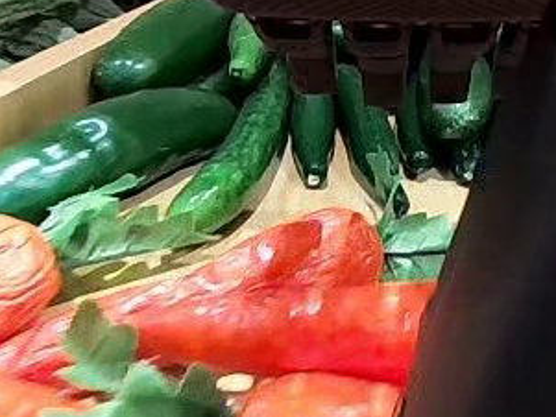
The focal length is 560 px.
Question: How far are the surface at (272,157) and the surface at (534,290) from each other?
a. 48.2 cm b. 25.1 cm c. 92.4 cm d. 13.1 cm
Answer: b

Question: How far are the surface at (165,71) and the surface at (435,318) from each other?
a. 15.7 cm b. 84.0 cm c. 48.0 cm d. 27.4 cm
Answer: d

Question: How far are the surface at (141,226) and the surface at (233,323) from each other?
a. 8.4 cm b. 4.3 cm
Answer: a

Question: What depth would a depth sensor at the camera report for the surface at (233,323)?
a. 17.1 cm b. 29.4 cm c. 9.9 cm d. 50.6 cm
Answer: a

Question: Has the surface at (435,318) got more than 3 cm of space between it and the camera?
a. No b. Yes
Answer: b

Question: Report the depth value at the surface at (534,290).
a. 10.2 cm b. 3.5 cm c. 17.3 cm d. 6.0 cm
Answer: d

